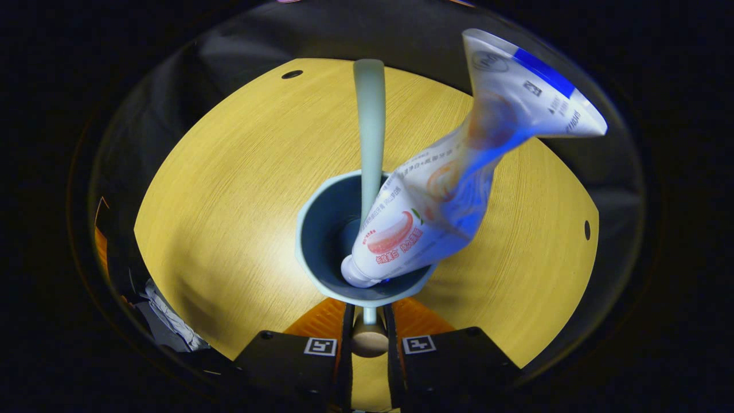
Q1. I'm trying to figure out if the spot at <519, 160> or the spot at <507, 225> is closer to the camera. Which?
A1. spot at <507, 225>

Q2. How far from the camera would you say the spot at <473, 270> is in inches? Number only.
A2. 6.7

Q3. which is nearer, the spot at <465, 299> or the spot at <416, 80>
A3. spot at <465, 299>

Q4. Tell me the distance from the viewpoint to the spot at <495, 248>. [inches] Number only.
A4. 6.9

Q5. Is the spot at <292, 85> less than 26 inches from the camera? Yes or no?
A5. Yes.

